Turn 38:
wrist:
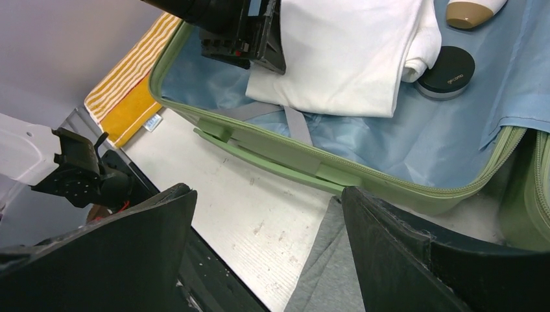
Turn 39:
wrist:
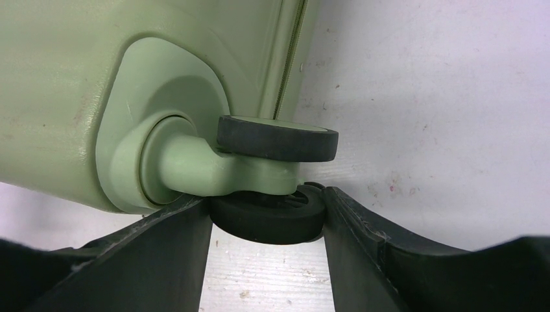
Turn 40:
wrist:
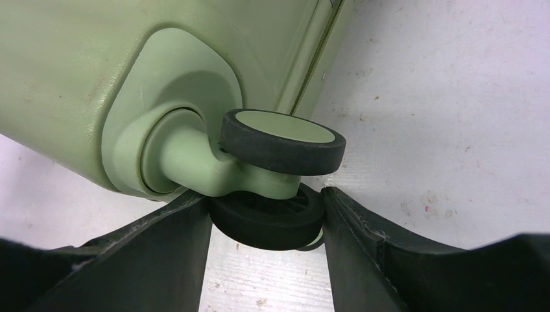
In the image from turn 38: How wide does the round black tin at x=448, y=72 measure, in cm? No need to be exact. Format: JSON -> {"estimate_cm": 4}
